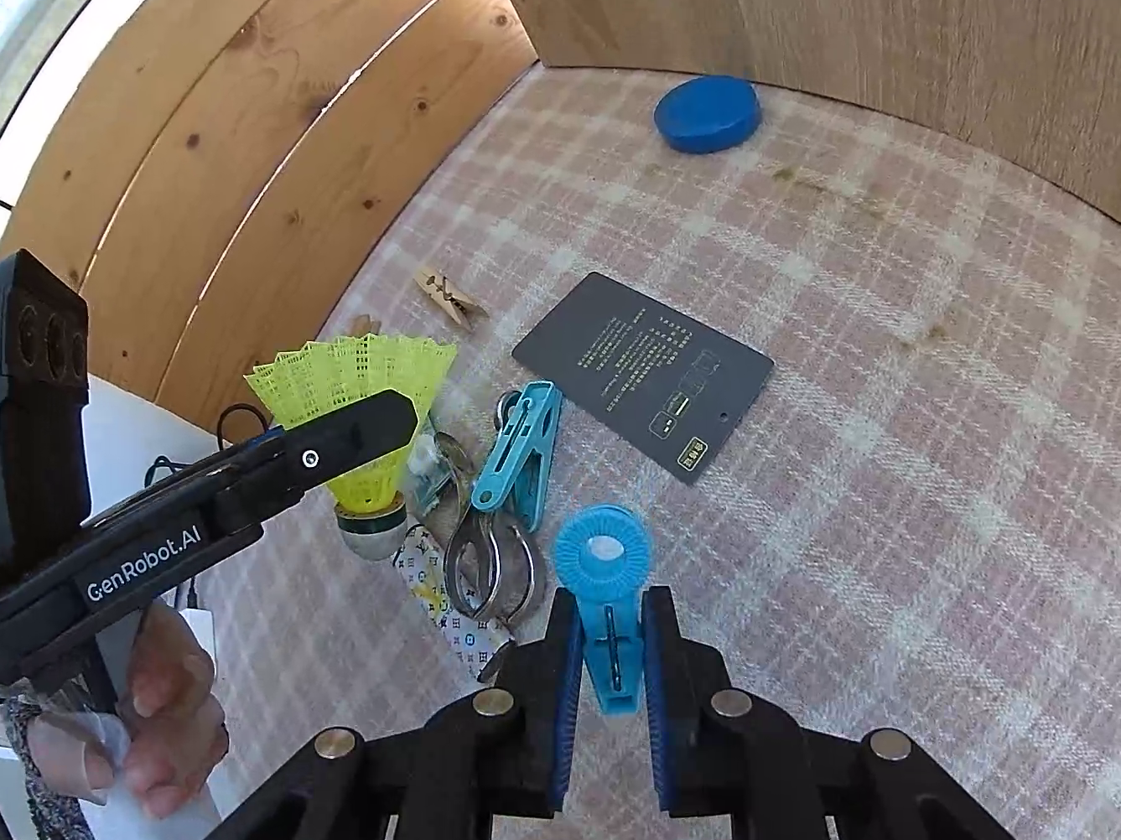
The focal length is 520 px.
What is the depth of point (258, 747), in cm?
25.6
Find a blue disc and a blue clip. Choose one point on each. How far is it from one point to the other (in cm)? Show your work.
Blue disc: pixel (708, 111), depth ≈ 19.1 cm
Blue clip: pixel (517, 467), depth ≈ 17.5 cm
Gap across the image ≈ 17.6 cm
Depth gap = 19.1 - 17.5 = 1.6 cm
Distance = sqrt(gap across the image^2 + depth gap^2) = sqrt(17.6^2 + 1.6^2) = 17.7 cm
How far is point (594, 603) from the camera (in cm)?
11.8
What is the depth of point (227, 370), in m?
0.28
